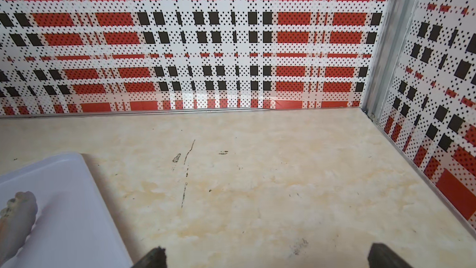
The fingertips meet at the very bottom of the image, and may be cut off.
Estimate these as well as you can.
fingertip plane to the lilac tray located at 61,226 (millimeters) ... 120
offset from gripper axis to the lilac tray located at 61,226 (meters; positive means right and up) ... -0.24, -0.10
